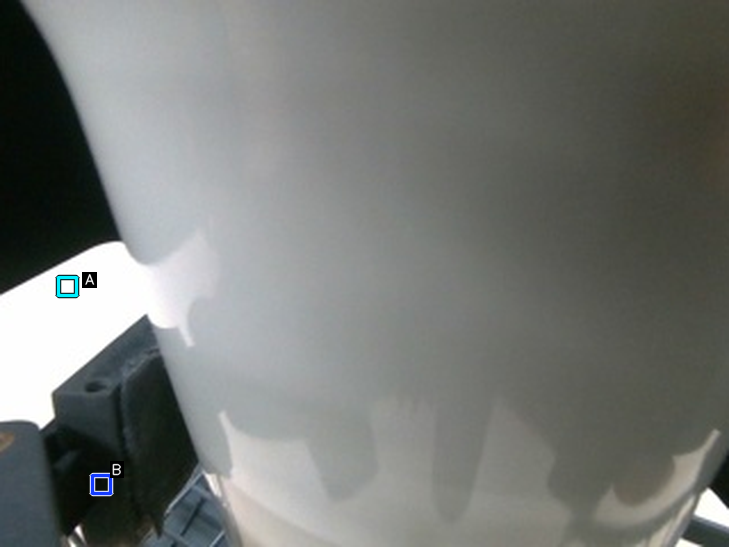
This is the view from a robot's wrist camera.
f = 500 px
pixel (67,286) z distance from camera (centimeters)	44.4
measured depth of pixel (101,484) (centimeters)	7.0
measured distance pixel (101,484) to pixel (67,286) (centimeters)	43.7
